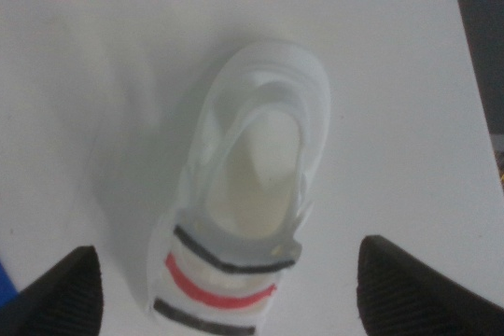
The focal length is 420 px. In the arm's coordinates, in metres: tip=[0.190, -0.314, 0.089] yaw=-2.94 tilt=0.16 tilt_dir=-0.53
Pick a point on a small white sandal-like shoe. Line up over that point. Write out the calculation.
Small white sandal-like shoe: pixel (241, 177)
Going straight down, the gripper lands at: (245, 201)
Gap right in the picture ≈ -0.002 m
Gap up in the picture ≈ 0.011 m
Picture right, in the arm's axes = (cos(yaw), sin(yaw)) = (cos(-2.94), sin(-2.94)) = (-0.980, -0.200)
Picture up, in the arm's axes = (-sin(yaw), cos(yaw)) = (0.200, -0.980)
Move = gap right × picture right + gap up × picture up = -0.002 × (-0.980, -0.200) + 0.011 × (0.200, -0.980) = (0.004, -0.010) m
Target = tip + move = (0.190, -0.314) + (0.004, -0.010) = (0.194, -0.324) m
Length of the move = √(0.004² + (-0.010)²) = 0.011 m
Lined up already (within 0.02 m)? 0.011 < 0.02, so yes
